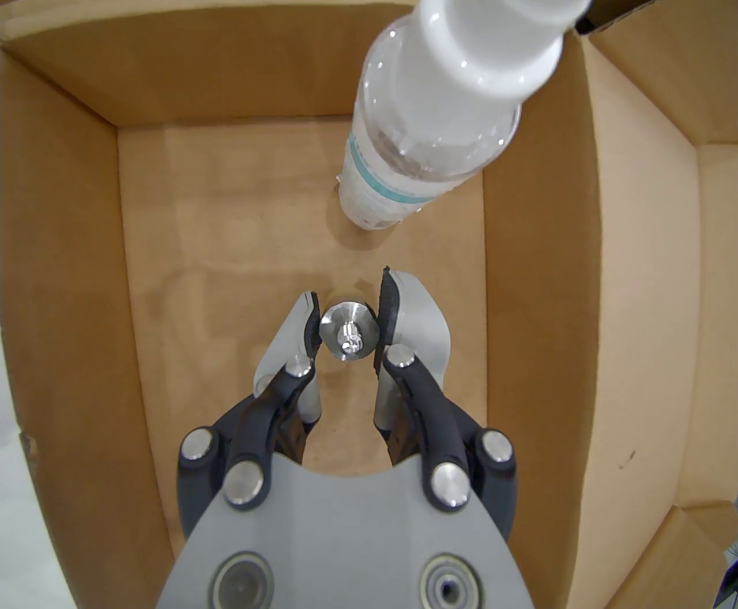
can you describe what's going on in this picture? a grey and black gripper is reaching down into an open cardboard box, with a small round metal object between its fingertips. a clear bottle with a white top and a teal stripe stands nearby in the box.
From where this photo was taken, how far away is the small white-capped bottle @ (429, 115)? Roughly 53 mm from the viewpoint.
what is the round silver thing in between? the gripper's two fingers
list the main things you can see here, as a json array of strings ["cardboard box", "clear bottle with white top", "round silver metal object", "two-fingered gripper"]
